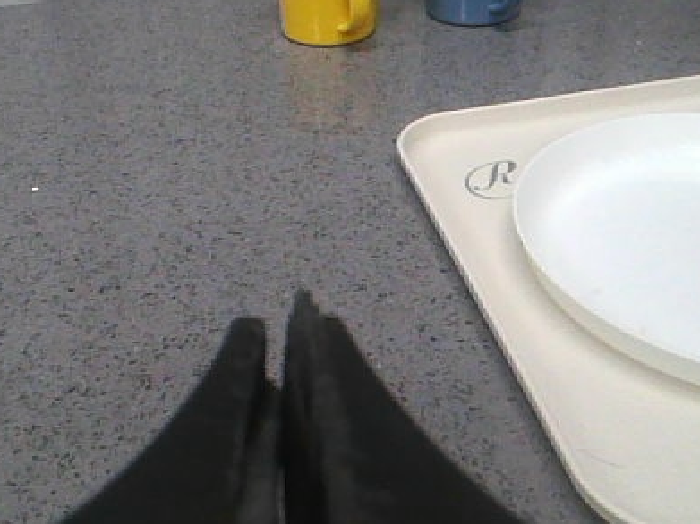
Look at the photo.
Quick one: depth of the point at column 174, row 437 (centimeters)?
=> approx. 8.6 cm
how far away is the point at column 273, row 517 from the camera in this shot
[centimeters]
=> approx. 8.3 cm
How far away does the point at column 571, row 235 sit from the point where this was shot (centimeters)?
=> approx. 40.1 cm
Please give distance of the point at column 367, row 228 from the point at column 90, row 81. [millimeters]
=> approx. 240 mm
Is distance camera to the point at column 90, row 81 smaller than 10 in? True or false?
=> false
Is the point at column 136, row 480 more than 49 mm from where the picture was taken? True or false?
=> true
